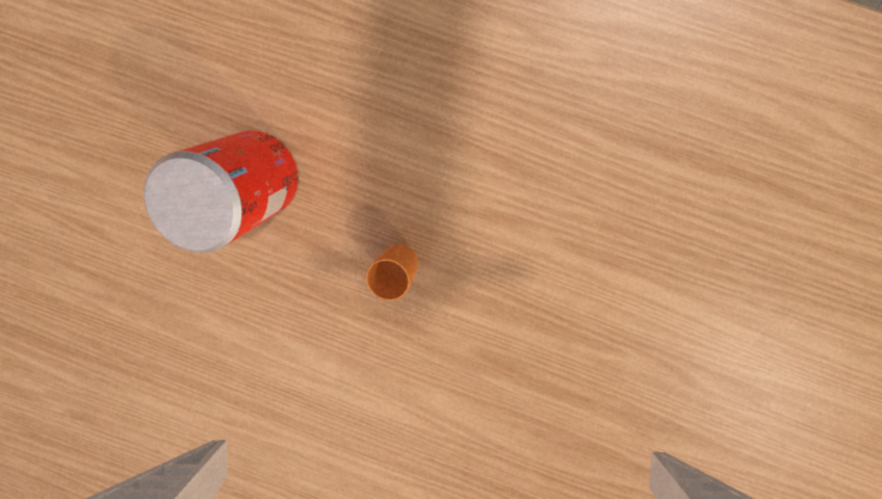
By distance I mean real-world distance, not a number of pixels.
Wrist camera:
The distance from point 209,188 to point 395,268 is 17.3 centimeters.
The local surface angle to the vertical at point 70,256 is 90 deg.
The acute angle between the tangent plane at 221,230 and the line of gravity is 90 deg.
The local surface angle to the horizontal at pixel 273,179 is 90 deg.
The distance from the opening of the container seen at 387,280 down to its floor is 4.0 centimeters.
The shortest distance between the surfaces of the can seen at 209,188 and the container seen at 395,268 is 8.9 centimeters.
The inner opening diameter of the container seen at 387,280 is 3.4 centimeters.
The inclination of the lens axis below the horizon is 68 deg.
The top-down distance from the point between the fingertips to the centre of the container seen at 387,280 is 13.6 centimeters.
